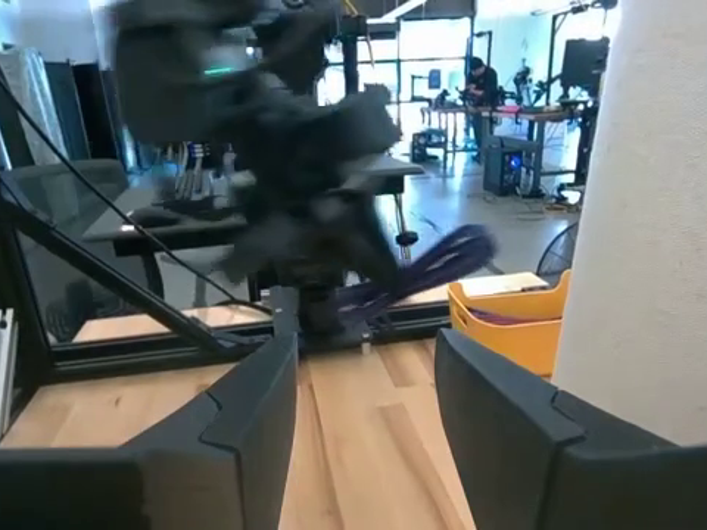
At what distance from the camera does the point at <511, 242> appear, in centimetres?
roughly 361.7 centimetres
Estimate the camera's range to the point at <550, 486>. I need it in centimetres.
roughly 6.4 centimetres
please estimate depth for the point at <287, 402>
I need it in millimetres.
roughly 85 millimetres
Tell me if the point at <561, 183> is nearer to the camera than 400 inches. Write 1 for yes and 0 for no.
1
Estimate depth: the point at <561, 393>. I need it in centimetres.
roughly 7.6 centimetres
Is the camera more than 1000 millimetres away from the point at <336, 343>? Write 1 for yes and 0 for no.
0
